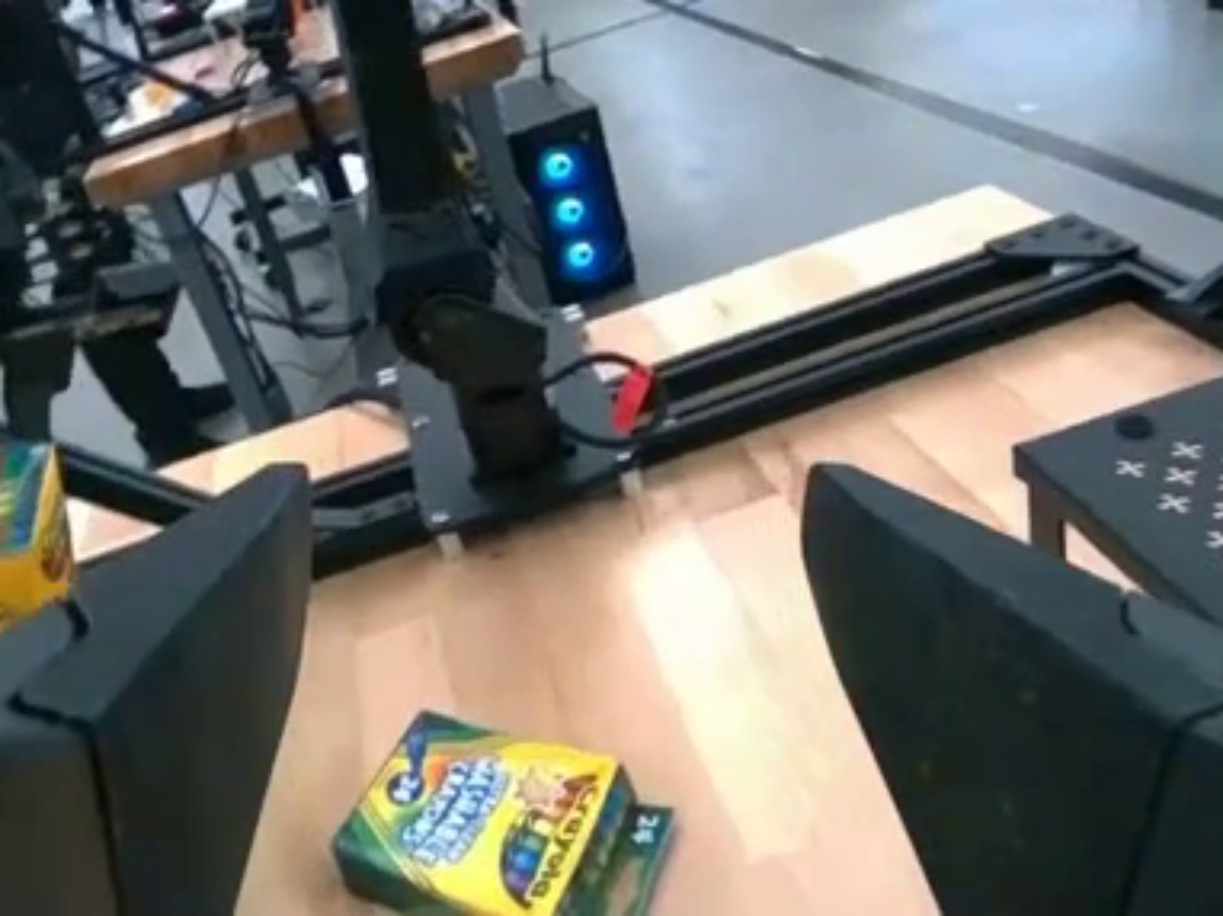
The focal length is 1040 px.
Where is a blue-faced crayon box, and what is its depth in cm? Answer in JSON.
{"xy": [501, 824], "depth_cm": 38.8}
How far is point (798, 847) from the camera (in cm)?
37.3
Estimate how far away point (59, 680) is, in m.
0.062
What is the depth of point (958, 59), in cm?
319.0
